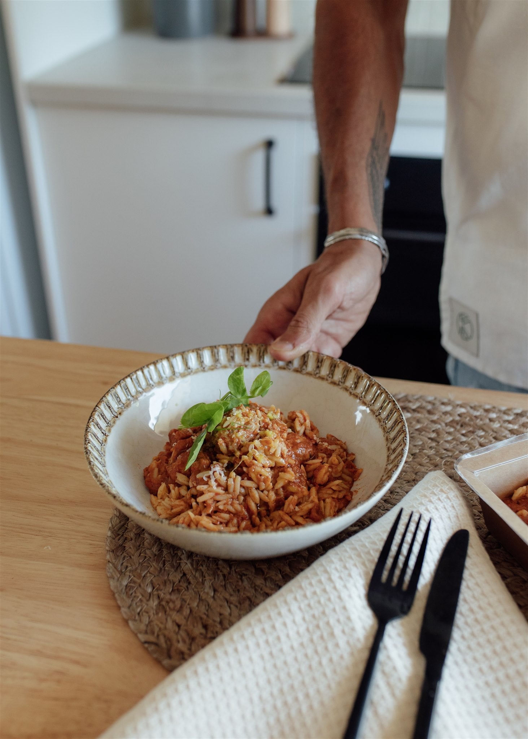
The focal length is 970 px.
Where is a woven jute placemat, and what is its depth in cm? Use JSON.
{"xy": [234, 589], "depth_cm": 60.6}
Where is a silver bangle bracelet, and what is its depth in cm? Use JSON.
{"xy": [362, 237], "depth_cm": 85.5}
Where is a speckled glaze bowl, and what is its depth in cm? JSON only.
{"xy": [291, 389], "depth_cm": 74.1}
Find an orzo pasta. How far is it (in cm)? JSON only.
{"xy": [253, 473], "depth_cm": 63.1}
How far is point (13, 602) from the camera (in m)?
0.605
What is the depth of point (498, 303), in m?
0.903
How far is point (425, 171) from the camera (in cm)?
126.4
